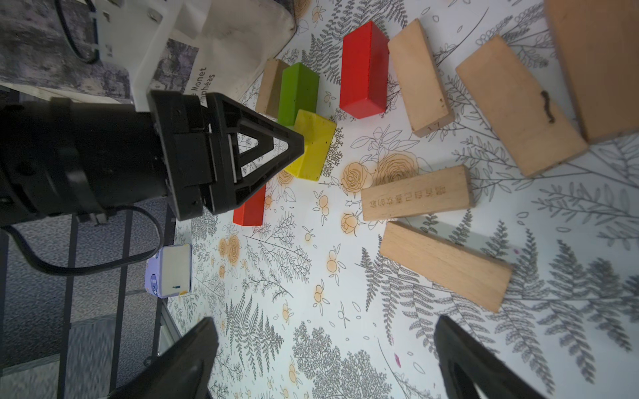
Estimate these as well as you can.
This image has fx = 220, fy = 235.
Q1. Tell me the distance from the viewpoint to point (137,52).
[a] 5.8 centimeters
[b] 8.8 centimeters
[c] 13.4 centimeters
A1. c

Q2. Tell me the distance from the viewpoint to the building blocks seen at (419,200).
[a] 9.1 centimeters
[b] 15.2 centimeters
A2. b

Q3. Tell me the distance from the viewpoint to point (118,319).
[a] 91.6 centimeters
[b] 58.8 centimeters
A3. b

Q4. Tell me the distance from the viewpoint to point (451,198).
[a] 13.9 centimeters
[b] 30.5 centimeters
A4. a

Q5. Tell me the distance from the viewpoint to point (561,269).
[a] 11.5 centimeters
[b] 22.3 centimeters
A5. a

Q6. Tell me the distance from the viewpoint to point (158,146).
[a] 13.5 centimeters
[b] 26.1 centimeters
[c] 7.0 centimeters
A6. a

